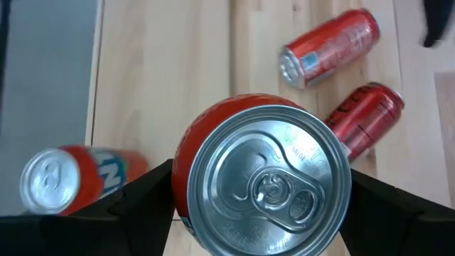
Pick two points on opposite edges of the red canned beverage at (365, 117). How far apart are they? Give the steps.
Actual span ≈ 6.1 cm
Edge pixels: (346, 98), (382, 135)
Span in the image = √((382 − 346)² + (135 − 98)²) = 52 px
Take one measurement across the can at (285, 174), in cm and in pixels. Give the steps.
Actual span ≈ 6.3 cm
Edge pixels: (172, 174), (350, 174)
Span in the image = 350 − 172 = 178 px
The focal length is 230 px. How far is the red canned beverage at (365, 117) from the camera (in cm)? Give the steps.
Distance = focal length × actual span / span in the image = 230 × 6.1 / 52 = 27.0 cm
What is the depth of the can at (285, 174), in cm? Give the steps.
Distance = focal length × actual span / span in the image = 230 × 6.3 / 178 = 8.1 cm
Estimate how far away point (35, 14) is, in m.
1.373
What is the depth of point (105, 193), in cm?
22.4
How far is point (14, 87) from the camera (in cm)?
130.6
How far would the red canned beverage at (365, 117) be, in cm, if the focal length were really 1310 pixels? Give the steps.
Distance = focal length × actual span / span in the image = 1310 × 6.1 / 52 = 153.7 cm
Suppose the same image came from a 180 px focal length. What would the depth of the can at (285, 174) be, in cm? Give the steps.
Distance = focal length × actual span / span in the image = 180 × 6.3 / 178 = 6.4 cm
